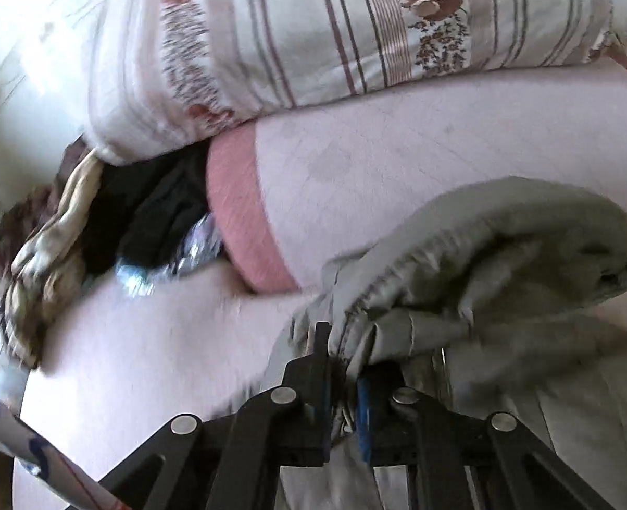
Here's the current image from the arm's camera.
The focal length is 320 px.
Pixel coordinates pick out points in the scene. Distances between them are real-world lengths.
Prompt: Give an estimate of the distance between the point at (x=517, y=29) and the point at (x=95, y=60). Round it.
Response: I get 56 centimeters.

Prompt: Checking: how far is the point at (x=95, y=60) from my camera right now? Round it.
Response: 33 centimeters.

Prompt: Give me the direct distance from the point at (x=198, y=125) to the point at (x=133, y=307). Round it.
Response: Looks like 31 centimeters.

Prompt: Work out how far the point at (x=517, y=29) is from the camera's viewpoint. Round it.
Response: About 23 centimeters from the camera.

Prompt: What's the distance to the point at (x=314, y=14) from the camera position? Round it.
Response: About 26 centimeters.

